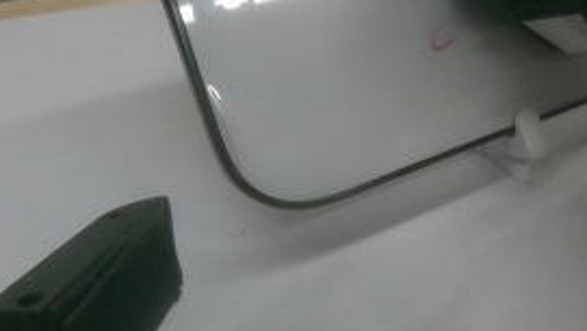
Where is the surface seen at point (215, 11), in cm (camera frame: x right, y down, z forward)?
(-2.6, -5.3, 16.8)

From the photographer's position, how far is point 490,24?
0.664 feet

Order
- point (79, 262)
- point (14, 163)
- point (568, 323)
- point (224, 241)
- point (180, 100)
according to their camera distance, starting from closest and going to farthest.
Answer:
point (79, 262) < point (568, 323) < point (224, 241) < point (14, 163) < point (180, 100)

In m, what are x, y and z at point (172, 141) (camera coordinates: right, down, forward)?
(-0.061, -0.012, 0.248)

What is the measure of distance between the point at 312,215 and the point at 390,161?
4.5 centimetres

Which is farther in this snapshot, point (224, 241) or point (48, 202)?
point (48, 202)

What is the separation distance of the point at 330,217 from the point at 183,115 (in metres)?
0.107

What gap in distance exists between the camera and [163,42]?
325mm

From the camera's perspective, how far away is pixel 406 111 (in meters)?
0.187

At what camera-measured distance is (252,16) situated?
0.562 feet

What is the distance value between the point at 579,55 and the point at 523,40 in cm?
3.6

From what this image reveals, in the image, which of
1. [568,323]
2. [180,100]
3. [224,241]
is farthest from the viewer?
[180,100]

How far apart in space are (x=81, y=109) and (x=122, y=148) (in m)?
0.045

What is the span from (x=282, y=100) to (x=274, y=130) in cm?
1.2

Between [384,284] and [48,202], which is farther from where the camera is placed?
[48,202]

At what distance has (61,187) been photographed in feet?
0.740

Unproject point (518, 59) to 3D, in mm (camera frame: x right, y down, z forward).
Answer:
(103, -48, 206)

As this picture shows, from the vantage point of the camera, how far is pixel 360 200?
0.696 ft

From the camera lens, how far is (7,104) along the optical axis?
27.5 cm

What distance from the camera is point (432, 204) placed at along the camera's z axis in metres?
0.209

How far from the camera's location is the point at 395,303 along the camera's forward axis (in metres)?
0.172

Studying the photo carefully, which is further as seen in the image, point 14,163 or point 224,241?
point 14,163

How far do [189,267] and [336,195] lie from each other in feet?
0.215
